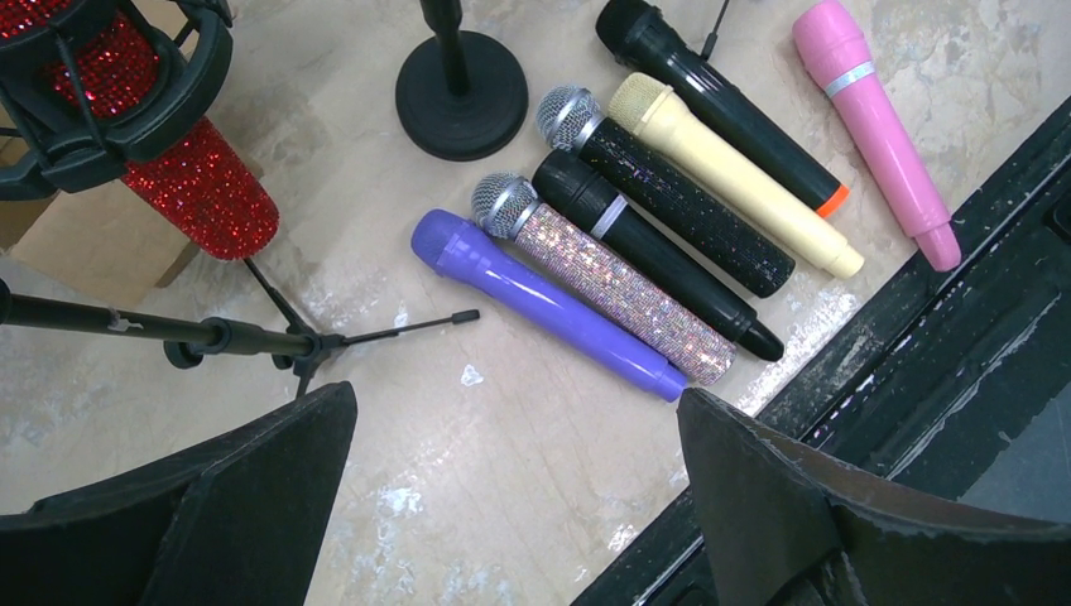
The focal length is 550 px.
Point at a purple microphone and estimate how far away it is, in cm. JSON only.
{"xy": [451, 245], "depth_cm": 39.7}
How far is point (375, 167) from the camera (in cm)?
45.1
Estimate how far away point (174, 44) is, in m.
0.174
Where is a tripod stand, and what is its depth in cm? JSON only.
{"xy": [299, 347], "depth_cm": 37.1}
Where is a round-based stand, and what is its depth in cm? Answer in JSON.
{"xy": [462, 126], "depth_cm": 43.9}
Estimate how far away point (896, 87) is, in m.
0.463
